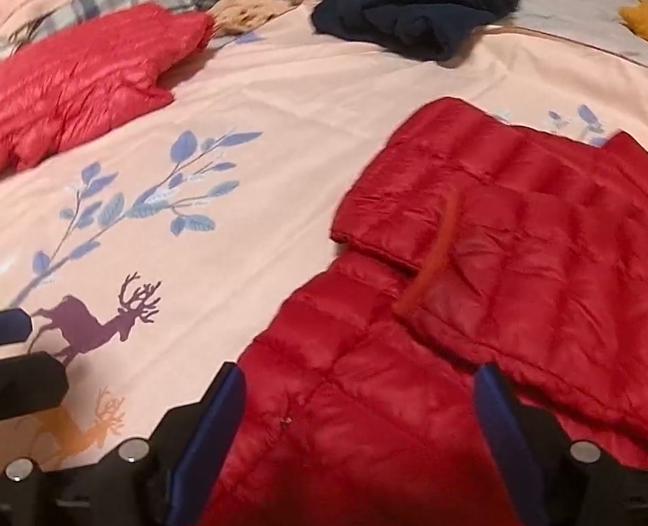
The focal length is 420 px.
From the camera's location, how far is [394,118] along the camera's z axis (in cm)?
41.2

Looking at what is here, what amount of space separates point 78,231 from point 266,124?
8.62 inches

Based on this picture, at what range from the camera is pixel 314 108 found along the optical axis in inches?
17.28

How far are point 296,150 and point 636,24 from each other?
702 millimetres

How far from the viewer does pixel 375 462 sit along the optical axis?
0.543 feet

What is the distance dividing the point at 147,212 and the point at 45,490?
306mm

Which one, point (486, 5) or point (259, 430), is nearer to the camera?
point (259, 430)

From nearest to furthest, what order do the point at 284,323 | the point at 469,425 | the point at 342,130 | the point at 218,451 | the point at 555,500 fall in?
1. the point at 555,500
2. the point at 218,451
3. the point at 469,425
4. the point at 284,323
5. the point at 342,130

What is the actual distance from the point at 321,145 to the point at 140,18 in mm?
431

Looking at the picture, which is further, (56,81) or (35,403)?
(56,81)

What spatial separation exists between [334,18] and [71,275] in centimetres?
52.6

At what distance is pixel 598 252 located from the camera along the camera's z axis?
0.609ft

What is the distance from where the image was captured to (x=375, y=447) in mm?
170

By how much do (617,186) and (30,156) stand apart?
61.2cm

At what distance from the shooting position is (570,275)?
180 millimetres

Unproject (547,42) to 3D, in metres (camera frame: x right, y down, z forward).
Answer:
(0.292, -0.297, 0.448)

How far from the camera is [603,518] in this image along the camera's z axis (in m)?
0.050

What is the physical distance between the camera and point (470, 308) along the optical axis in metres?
0.183

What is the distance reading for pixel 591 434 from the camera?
0.155m

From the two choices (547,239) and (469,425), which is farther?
(547,239)

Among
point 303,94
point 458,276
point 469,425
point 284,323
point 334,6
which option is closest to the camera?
point 469,425

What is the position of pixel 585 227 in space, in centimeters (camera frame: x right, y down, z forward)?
(14.2, -2.0, 19.8)

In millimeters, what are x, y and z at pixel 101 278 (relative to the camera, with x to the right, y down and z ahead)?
(-170, 12, 290)
